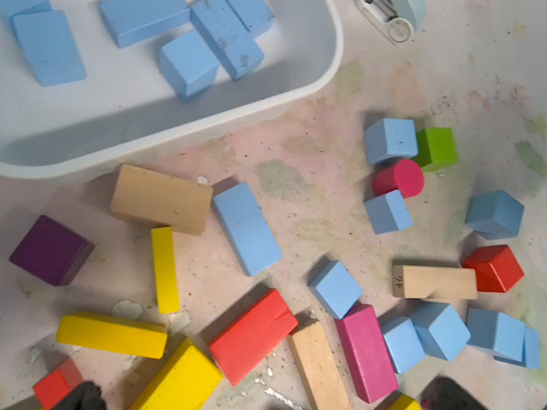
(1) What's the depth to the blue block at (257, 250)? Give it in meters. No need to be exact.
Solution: That's 0.24 meters.
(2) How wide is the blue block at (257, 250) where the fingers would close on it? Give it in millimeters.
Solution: Around 29 millimeters across.
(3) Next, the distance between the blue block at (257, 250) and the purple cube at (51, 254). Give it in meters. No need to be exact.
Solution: About 0.13 meters.
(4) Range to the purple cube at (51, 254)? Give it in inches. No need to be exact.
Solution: About 8 inches.
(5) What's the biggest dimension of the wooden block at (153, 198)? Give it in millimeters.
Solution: Approximately 59 millimeters.
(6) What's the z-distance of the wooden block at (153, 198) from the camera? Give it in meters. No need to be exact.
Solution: Somewhere near 0.21 meters.
